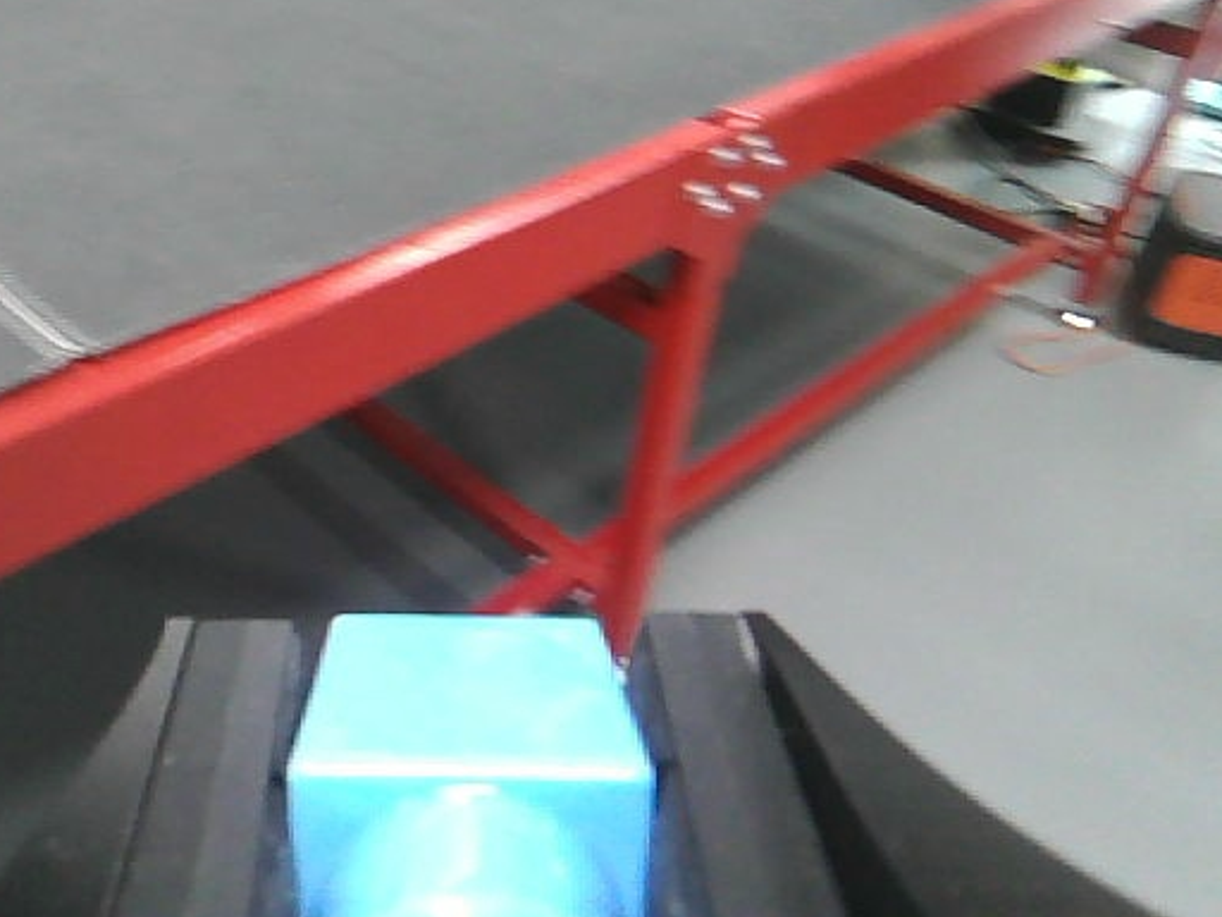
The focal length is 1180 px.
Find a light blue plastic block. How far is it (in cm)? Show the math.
Pixel: (471, 774)
Endpoints: (289, 804), (652, 804)
Span in pixels = 652 - 289 = 363 px
Actual span: about 2.9 cm
Depth = focal length * actual span / span in pixels = 1180 * 2.9 / 363 = 9.4 cm
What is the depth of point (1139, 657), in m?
1.56
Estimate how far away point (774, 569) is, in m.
1.66
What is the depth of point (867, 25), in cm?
124.1
